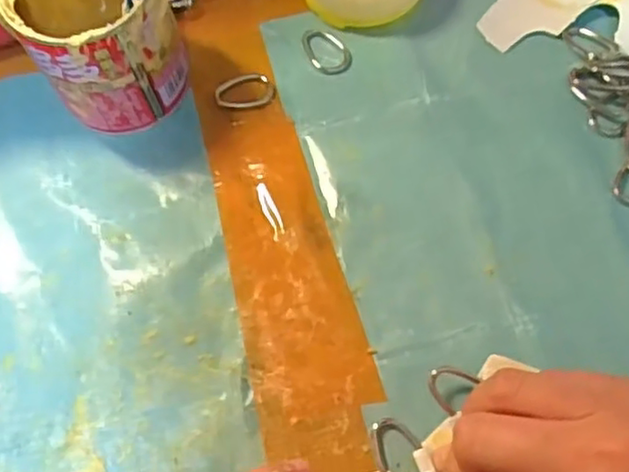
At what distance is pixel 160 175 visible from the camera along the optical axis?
311 millimetres

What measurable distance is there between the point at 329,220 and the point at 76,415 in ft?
0.446

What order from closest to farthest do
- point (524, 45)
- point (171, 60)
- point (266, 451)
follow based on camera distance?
point (266, 451)
point (171, 60)
point (524, 45)

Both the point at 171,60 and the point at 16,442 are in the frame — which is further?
the point at 171,60

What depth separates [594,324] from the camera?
282mm

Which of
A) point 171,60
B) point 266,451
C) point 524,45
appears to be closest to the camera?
point 266,451

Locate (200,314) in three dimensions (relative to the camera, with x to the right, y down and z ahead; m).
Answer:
(-0.050, 0.034, 0.285)

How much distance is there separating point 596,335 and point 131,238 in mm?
209

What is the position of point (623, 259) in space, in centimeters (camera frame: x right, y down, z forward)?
(13.8, 1.0, 29.2)

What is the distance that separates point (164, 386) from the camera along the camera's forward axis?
275mm

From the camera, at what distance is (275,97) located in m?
0.325

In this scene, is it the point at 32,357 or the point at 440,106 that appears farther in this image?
the point at 440,106

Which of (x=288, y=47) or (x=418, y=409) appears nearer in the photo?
(x=418, y=409)

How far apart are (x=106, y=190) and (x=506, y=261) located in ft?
0.613

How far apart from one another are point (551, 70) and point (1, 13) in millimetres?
253

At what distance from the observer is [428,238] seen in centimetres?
29.7

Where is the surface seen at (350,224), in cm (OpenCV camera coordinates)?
(1.7, -0.5, 30.0)

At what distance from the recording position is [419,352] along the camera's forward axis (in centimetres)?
27.8

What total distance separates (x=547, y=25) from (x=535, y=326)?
0.158m

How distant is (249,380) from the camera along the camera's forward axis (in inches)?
10.86

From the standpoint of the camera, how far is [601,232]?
29.8 centimetres

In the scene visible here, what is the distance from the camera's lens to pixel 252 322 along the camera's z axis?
284 mm

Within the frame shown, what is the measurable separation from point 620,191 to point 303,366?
168mm
